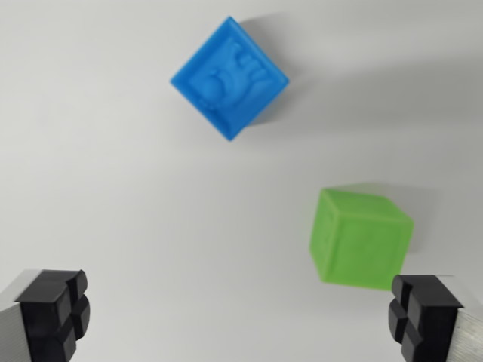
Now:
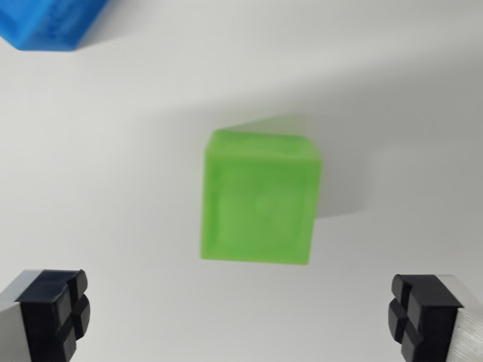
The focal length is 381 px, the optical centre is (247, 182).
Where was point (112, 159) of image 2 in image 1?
[246, 203]
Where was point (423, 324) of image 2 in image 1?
on the gripper
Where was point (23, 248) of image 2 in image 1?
[169, 262]
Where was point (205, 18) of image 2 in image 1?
[328, 115]
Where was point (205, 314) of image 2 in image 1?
[294, 320]
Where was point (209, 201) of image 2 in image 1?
[334, 244]
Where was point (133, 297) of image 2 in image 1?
[243, 303]
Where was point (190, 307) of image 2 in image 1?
[284, 314]
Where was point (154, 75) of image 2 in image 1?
[286, 149]
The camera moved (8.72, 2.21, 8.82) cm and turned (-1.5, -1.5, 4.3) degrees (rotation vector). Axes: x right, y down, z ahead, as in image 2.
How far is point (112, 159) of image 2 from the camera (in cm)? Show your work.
Same point in image 1: (246, 203)
Lens distortion: small
With the camera's turn undone = (246, 203) rotated by (1.5, 1.5, -4.3) degrees = (257, 193)
Disparity in x = 257 - 112 = 145 px
Pixels from centre = 257 - 247 = 10 px
Depth = (focal length · move right - pixels from centre · move ahead) / disparity = (381 · 8.72 - 10 · 8.82) / 145 = (3322.32 - 88.2) / 145 = 3234.12 / 145 = 22.3 cm
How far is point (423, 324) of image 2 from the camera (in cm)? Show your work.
Same point in image 1: it moves with the camera, so can't triangulate
Depth by eye ≈ 9.1 cm
